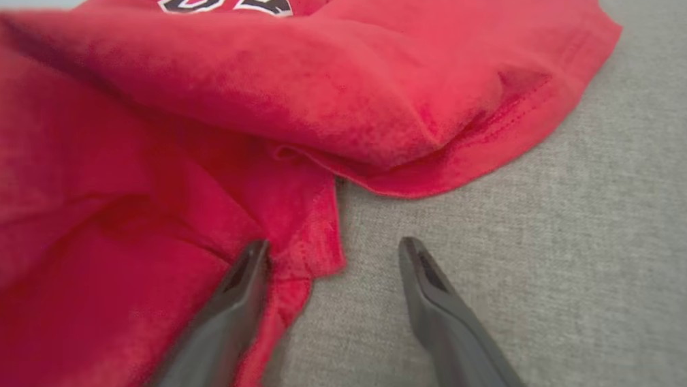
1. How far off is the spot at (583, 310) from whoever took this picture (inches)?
3.3
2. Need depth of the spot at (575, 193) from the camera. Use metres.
0.109
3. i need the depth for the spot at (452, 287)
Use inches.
3.4
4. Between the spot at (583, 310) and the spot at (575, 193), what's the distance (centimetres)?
4.2
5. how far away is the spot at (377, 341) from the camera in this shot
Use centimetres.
8.8
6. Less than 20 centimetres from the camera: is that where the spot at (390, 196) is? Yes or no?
Yes.
